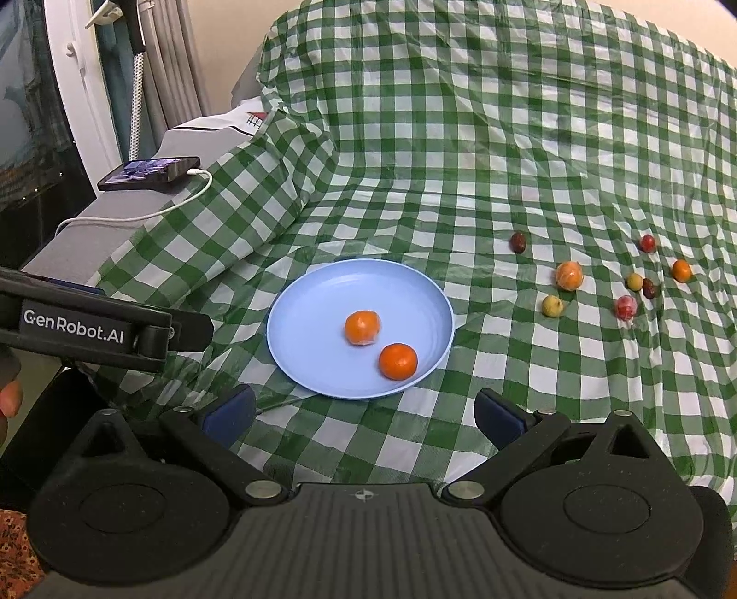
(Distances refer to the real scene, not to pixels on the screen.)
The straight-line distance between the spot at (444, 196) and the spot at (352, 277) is 11 inches.
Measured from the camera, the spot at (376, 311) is 16 inches away.
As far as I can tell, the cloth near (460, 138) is 23 inches from the camera.
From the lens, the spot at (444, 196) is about 23 inches away.
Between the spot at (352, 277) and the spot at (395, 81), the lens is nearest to the spot at (352, 277).
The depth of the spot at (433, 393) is 13 inches.
